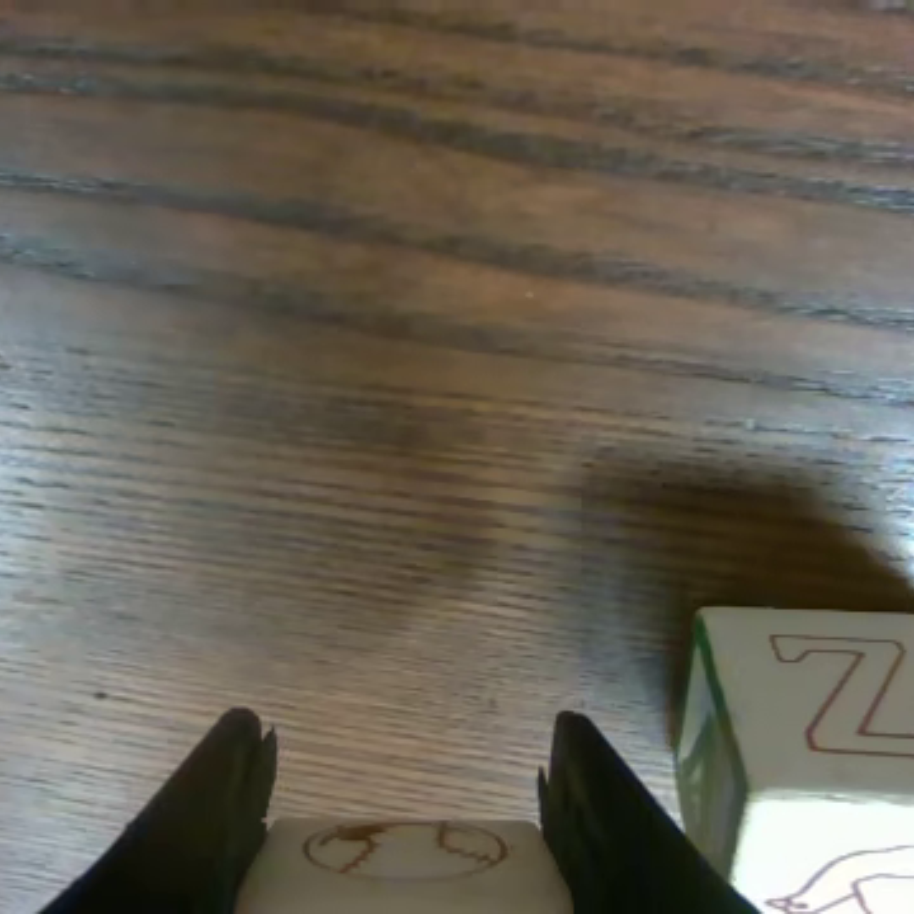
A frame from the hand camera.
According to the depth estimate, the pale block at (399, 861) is 0.083 meters from the camera.
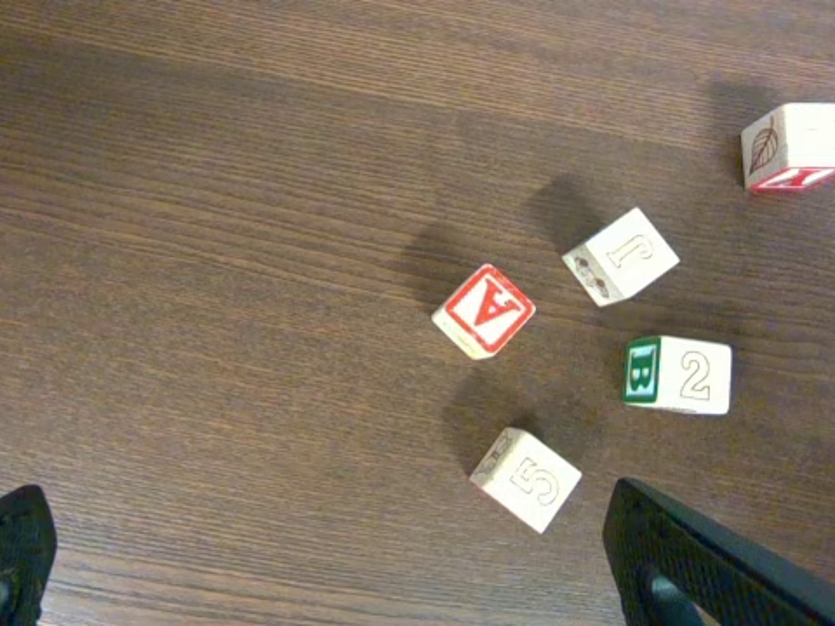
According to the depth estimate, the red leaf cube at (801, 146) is 0.253 meters from the camera.
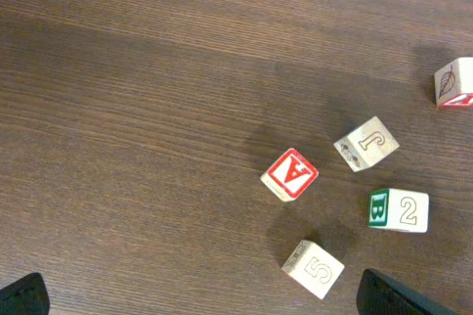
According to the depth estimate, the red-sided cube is 0.254 meters from the camera.
